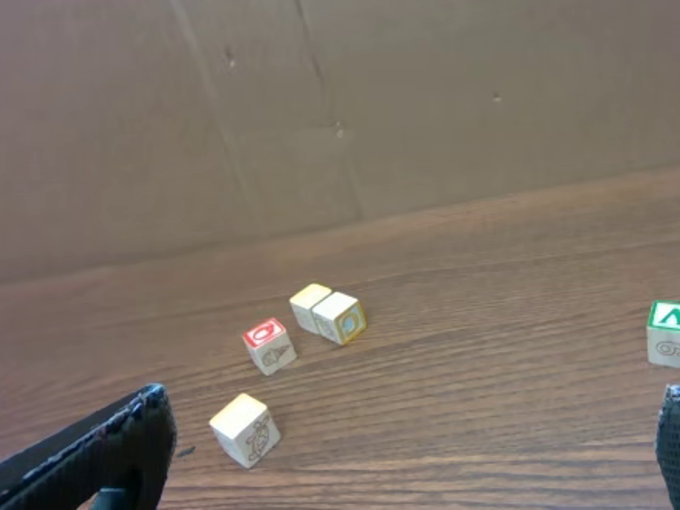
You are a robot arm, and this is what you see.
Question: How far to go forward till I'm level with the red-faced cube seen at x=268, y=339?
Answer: about 26.2 cm

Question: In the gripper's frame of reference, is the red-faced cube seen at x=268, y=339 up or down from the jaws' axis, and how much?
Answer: down by 18.0 cm

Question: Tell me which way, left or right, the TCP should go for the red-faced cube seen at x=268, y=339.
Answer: left

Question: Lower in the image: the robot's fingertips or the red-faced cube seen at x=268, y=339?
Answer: the robot's fingertips

